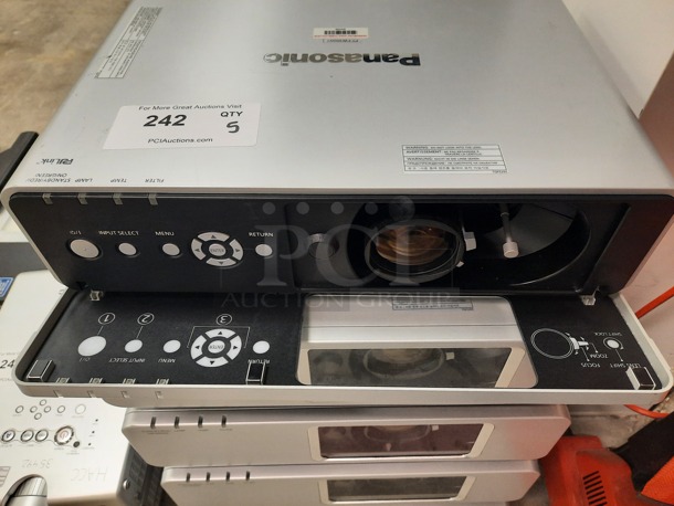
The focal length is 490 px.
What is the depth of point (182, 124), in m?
0.34
